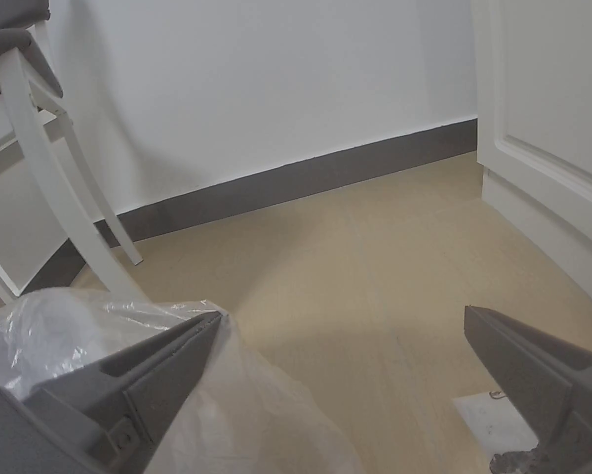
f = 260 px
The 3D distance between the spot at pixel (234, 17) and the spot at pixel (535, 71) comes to 535 millimetres.
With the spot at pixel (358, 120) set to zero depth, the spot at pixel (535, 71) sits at -354 millimetres.
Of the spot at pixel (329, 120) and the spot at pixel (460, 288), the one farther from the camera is the spot at pixel (329, 120).
